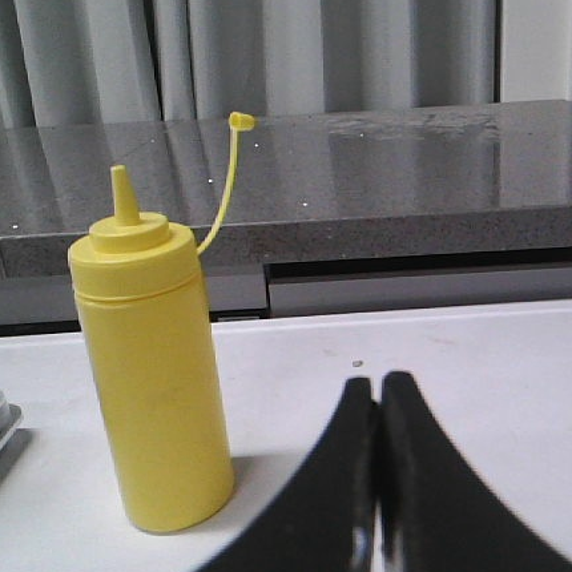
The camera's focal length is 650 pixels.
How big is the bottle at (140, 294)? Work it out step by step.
Physical size ~ 20.0 cm
Endpoints: (113, 167), (189, 525)
Apparent size = sqrt((189 - 113)**2 + (525 - 167)**2) = 366 px
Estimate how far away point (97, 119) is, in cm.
119.5
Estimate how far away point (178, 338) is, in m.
0.332
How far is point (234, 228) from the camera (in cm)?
57.4
